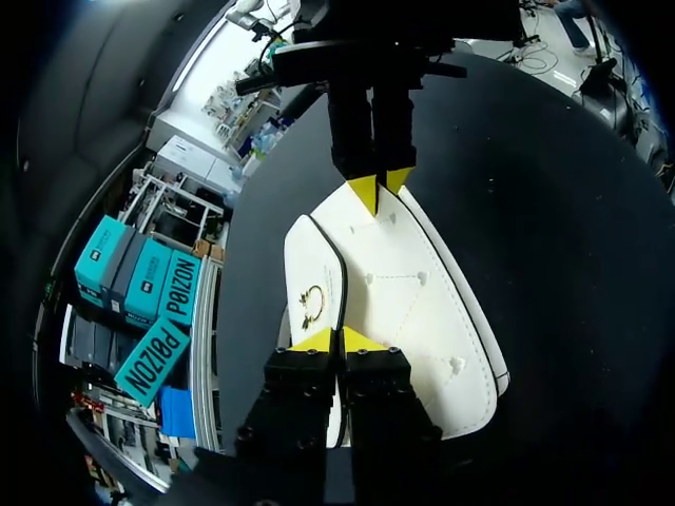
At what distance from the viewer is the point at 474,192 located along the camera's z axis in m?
0.156

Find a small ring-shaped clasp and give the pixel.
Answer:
[311,306]

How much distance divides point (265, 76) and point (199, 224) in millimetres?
3964

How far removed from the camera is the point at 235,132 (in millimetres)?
3951

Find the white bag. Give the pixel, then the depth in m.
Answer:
(406,306), 0.125 m

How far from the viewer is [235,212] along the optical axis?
0.676m

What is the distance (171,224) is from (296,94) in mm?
3252

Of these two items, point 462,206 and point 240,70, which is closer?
point 462,206

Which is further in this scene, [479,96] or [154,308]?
[154,308]

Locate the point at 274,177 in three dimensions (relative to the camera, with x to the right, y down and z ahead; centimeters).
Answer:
(-15.1, -17.9, 50.9)

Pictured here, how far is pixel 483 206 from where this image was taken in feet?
0.482

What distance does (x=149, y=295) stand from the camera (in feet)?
2.161

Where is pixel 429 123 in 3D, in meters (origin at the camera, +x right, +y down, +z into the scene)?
(0.109, -0.150, 0.215)

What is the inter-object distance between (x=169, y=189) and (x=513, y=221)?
169.31 inches

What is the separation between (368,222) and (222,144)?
5285 mm

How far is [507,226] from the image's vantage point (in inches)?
5.04

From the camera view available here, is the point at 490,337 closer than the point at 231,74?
Yes

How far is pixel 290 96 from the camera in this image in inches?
35.40

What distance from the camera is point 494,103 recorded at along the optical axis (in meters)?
0.155
